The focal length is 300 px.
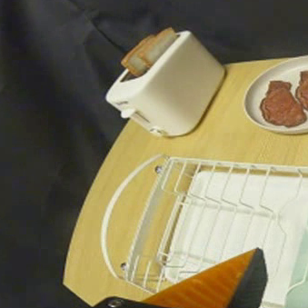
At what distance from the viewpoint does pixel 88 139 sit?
102.8 centimetres

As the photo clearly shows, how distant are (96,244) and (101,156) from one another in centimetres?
52.0

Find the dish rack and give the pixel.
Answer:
(157, 222)

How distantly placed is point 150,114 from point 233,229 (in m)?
0.260

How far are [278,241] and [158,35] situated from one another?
43.3cm

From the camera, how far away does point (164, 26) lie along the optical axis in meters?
0.661

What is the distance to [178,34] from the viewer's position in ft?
1.691

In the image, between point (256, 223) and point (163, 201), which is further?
point (163, 201)

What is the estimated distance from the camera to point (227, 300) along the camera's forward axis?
3.82 inches

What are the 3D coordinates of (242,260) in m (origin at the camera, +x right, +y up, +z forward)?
(0.039, -0.059, 0.132)

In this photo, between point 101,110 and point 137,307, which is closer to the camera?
point 137,307

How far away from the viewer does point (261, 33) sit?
1.697 feet

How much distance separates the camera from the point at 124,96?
502 millimetres

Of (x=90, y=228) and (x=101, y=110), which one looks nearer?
(x=90, y=228)

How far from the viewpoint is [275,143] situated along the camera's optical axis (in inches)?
15.93

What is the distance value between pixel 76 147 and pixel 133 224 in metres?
0.556

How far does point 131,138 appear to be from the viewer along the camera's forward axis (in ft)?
2.267

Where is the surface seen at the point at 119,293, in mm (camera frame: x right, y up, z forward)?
(-92, -270, 487)
